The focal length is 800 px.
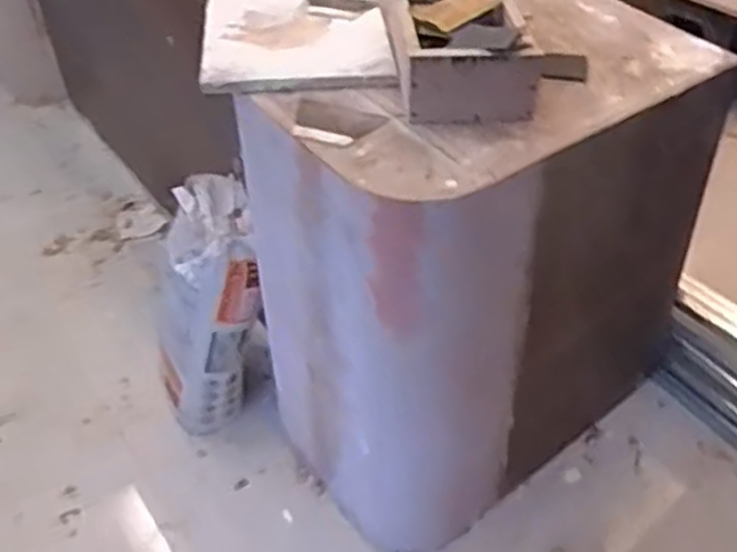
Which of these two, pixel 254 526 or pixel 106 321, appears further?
pixel 106 321

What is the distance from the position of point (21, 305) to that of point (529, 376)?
1419 millimetres

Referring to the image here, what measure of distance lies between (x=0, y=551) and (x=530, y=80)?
4.405ft

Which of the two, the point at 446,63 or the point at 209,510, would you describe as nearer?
the point at 446,63

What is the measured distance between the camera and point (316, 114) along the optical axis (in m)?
1.159

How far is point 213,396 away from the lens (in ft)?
5.720

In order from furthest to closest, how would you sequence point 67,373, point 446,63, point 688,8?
point 688,8
point 67,373
point 446,63

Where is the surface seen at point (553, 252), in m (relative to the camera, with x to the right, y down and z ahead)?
(0.298, -0.037, 1.258)

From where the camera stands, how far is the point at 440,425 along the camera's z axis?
4.822 ft

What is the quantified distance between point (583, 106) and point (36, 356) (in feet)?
4.914

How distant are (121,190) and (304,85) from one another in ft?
4.435

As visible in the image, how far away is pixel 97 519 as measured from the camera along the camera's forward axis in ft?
5.625

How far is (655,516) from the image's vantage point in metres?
1.643

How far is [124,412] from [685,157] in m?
1.329

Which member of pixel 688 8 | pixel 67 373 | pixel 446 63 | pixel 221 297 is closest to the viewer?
pixel 446 63

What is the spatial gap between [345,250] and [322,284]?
0.374 ft

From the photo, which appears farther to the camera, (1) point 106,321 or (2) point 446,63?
(1) point 106,321

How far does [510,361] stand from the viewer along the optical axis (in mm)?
1366

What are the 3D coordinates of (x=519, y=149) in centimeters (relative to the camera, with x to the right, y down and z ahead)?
(21.3, -17.9, 109.7)

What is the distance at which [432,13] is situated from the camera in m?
1.188

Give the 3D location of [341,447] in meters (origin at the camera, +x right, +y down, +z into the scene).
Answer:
(-0.040, 0.314, 1.555)

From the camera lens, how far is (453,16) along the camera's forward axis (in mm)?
1191

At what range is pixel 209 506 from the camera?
5.618 ft
